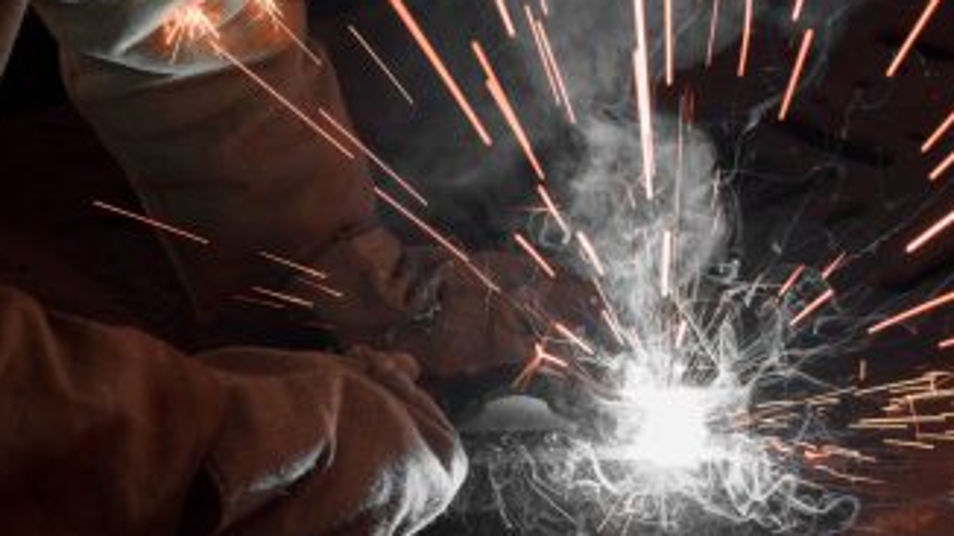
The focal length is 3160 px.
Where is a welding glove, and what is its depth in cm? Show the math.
Pixel: (449, 306)
Edge pixels: (329, 285), (586, 326)
Span in the image = √((586 − 329)² + (326 − 285)²) = 260 px
Physical span ≈ 17.0 cm
Distance from the camera = focal length × physical span / span in the image = 3160 × 17.0 / 260 = 206.6 cm
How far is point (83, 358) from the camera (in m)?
1.698
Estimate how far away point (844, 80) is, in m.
2.380
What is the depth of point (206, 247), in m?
2.107
